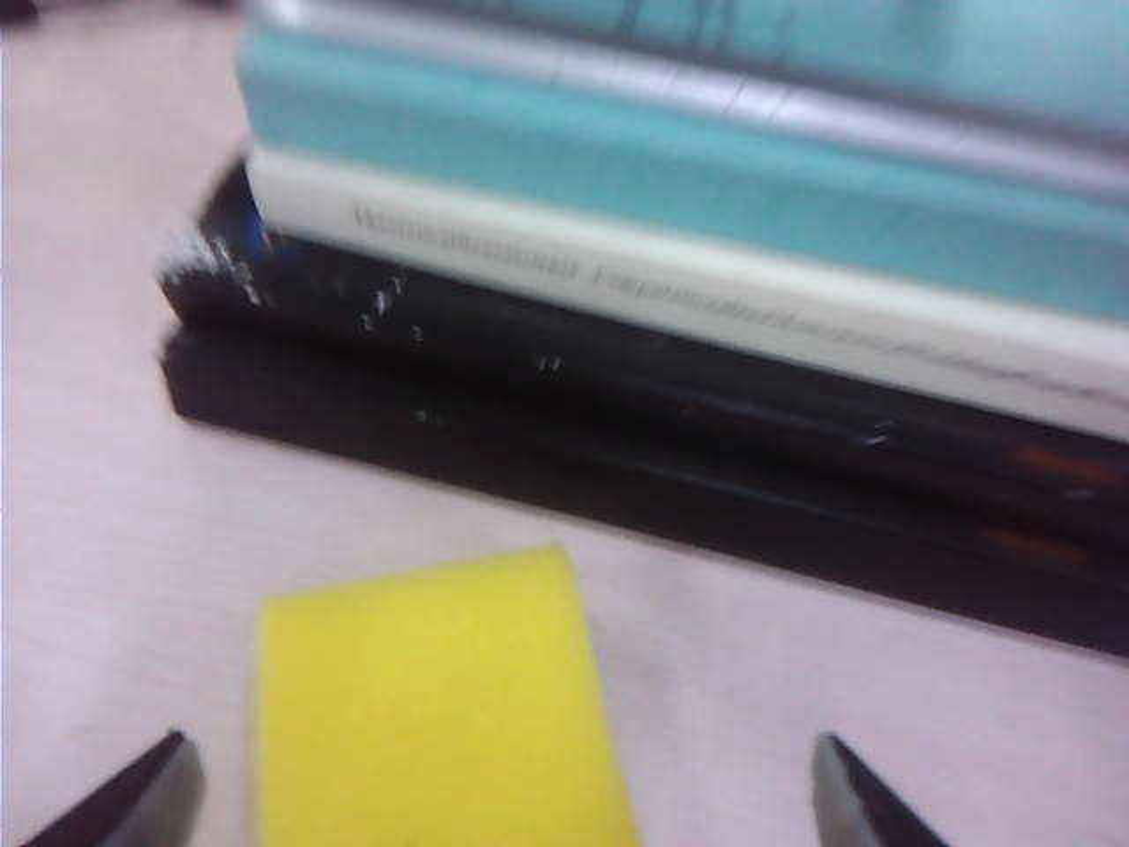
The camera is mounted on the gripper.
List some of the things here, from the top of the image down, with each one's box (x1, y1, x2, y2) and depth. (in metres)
- teal book: [259, 0, 1129, 139], 0.214 m
- teal book: [240, 28, 1129, 319], 0.189 m
- white book: [249, 145, 1129, 441], 0.196 m
- black book: [161, 166, 1129, 549], 0.207 m
- black book: [162, 326, 1129, 656], 0.214 m
- yellow block: [258, 547, 637, 847], 0.162 m

